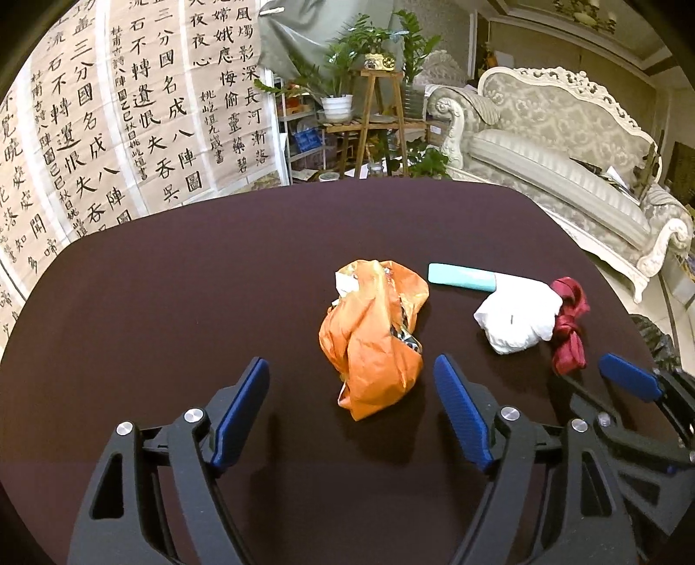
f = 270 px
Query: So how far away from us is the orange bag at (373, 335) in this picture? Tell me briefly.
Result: Roughly 10 cm from the viewpoint.
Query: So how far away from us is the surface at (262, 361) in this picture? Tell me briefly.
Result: Roughly 11 cm from the viewpoint.
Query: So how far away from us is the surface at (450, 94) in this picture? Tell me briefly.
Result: Roughly 118 cm from the viewpoint.
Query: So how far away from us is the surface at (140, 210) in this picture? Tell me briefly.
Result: Roughly 69 cm from the viewpoint.
